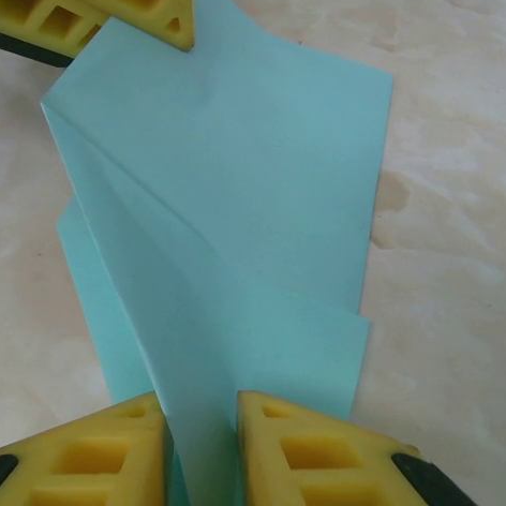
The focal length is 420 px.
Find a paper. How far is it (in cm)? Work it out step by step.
Location: (221, 160)
Edges: (60, 234), (363, 264)
Size in the image = sqrt((363 - 60)^2 + (264 - 234)^2) = 304 px
Actual size: about 9.5 cm
Depth = focal length * actual size / size in the image = 420 * 9.5 / 304 = 13.1 cm
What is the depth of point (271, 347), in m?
0.110
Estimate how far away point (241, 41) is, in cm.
16.3
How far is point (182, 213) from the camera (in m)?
0.127
